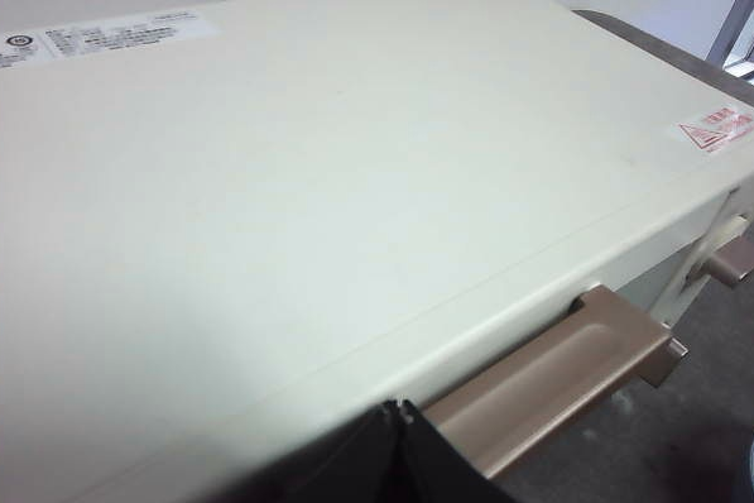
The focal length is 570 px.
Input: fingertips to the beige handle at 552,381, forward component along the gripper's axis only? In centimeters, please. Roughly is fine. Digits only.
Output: 4
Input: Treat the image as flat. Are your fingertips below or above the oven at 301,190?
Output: Below
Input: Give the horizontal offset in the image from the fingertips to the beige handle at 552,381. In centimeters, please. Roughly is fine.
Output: 4 to the right
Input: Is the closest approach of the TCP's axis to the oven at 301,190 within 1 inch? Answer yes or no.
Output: No
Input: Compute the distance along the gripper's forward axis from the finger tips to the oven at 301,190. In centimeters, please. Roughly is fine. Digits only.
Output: 8
